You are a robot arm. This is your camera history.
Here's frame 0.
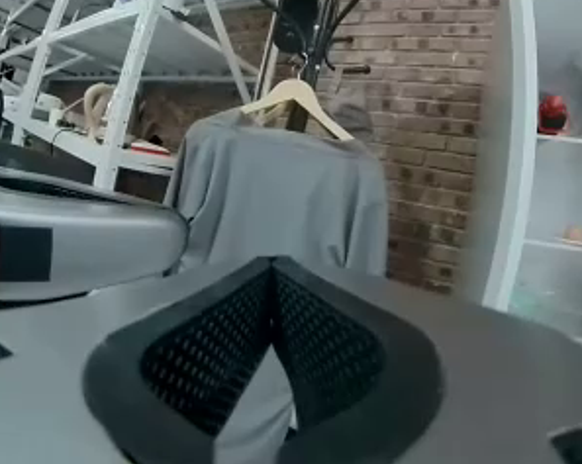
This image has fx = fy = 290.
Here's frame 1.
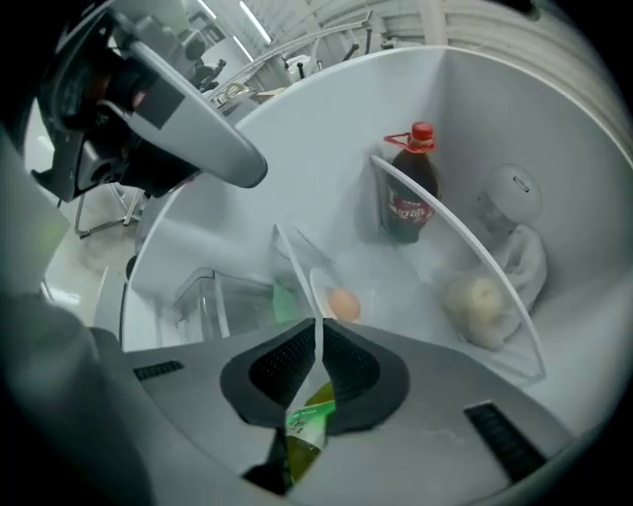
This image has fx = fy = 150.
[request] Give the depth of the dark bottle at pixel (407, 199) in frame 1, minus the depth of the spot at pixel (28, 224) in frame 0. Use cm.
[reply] 15 centimeters
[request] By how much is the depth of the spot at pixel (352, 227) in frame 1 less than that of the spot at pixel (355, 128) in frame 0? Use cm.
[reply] 24 centimeters
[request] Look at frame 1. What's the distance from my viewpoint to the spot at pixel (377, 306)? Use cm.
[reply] about 38 centimeters
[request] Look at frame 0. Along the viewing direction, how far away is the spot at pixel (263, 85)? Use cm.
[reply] about 101 centimeters
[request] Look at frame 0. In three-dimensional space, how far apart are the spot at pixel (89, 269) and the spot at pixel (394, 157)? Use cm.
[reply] about 100 centimeters
